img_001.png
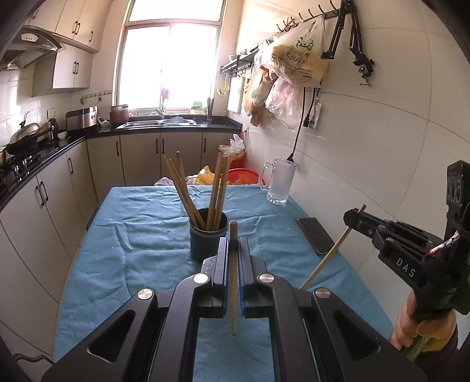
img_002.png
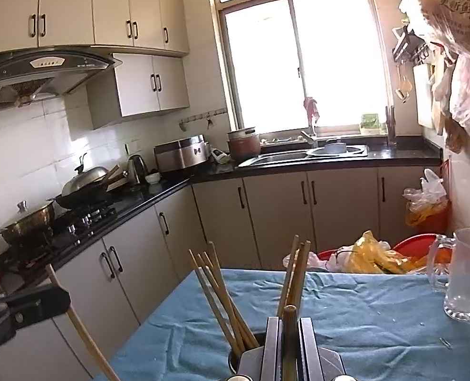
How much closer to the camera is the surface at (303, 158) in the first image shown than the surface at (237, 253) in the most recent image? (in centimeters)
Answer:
107.5 cm.
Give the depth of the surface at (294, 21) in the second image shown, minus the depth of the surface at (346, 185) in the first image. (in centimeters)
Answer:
128.6 cm.
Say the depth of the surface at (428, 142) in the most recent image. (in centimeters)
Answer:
143.2 cm.
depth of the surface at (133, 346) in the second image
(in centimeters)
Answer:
49.0 cm.
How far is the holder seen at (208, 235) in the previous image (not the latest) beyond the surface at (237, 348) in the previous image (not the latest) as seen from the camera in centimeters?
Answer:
11.2 cm.
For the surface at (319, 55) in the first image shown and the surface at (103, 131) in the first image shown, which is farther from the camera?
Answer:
The surface at (103, 131) in the first image shown.
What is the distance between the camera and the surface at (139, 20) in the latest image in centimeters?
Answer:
161.9 cm.
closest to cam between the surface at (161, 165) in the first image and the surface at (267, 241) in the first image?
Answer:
The surface at (267, 241) in the first image.
